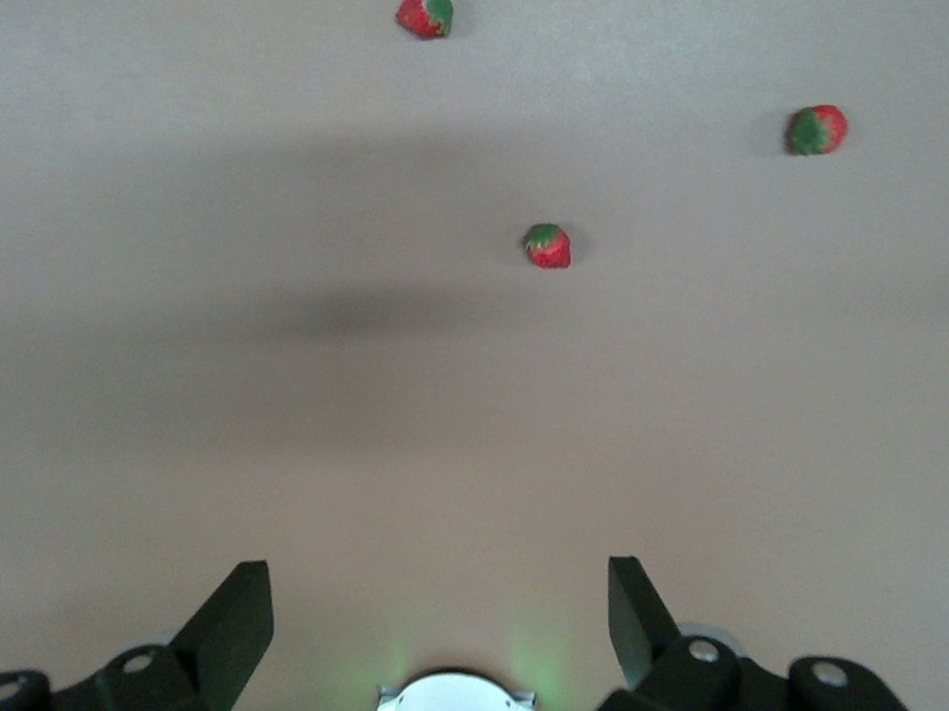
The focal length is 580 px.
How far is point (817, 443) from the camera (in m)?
0.501
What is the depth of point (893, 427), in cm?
48.9
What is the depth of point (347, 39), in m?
0.393
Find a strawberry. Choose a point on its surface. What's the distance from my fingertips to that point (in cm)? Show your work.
Where the fingertips would meet: at (440, 566), depth ≈ 16.4 cm
Strawberry: at (819, 126), depth ≈ 37.9 cm
Ahead = object depth - fingertip depth = 37.9 - 16.4 = 21.5 cm
Right of the fingertips ≈ 23.8 cm
Down from the fingertips ≈ -21.4 cm
Total distance = sqrt(ahead^2 + right^2 + down^2) = sqrt(21.5^2 + 23.8^2 + (-21.4)^2) = 38.6 cm
